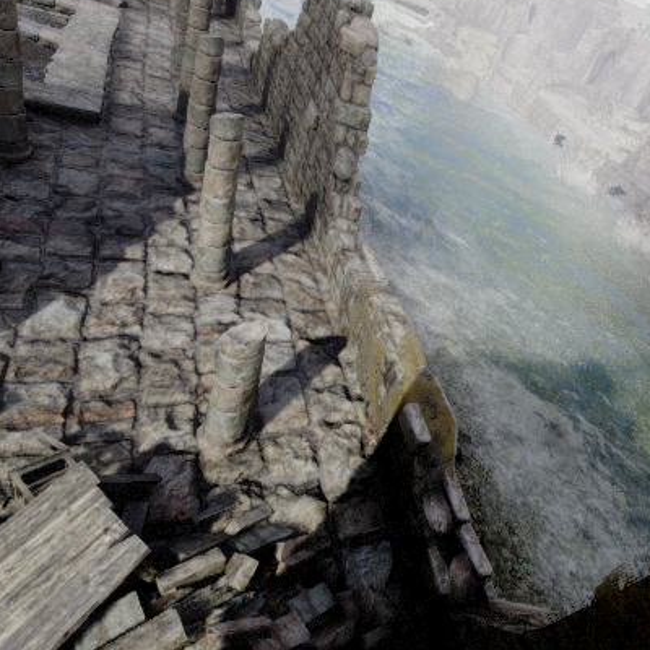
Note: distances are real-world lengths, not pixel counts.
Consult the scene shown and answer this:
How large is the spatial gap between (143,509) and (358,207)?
7.14 m

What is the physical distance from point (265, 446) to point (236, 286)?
369 centimetres

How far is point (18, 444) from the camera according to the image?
23.8ft

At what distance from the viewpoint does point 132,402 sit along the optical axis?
811cm

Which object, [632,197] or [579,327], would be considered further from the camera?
[632,197]

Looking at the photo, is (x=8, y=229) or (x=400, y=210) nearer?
(x=8, y=229)

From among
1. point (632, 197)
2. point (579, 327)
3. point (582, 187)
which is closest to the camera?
point (579, 327)

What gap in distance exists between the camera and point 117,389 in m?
8.22

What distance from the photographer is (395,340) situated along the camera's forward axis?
337 inches

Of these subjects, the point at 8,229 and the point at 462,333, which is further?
the point at 462,333

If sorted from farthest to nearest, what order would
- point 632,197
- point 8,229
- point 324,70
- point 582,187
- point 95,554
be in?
point 582,187, point 632,197, point 324,70, point 8,229, point 95,554

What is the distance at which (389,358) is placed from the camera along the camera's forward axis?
8.32m

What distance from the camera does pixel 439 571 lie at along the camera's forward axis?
6.55m

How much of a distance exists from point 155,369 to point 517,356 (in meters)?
12.3

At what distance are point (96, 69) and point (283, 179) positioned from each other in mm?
6307

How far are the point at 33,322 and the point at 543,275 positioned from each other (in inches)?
769

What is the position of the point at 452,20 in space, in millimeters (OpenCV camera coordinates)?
(17226, -40752, 66821)

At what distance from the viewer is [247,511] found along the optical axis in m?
7.24

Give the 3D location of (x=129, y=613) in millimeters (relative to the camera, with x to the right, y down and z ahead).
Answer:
(-1921, 2914, 5696)

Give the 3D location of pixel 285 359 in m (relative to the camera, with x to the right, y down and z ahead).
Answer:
(-0.64, 0.61, 9.41)

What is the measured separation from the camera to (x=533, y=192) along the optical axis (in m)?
29.4

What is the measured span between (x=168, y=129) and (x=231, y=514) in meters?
11.1

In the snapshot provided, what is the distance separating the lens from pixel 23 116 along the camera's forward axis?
440 inches
